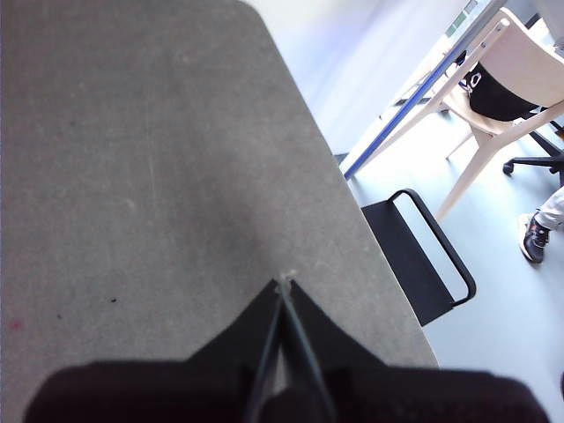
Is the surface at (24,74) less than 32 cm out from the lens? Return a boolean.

False

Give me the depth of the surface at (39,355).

37.7 cm

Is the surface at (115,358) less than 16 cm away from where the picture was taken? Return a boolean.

False

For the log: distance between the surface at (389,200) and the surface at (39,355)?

101.1 cm

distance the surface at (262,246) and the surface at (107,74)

32.8 cm

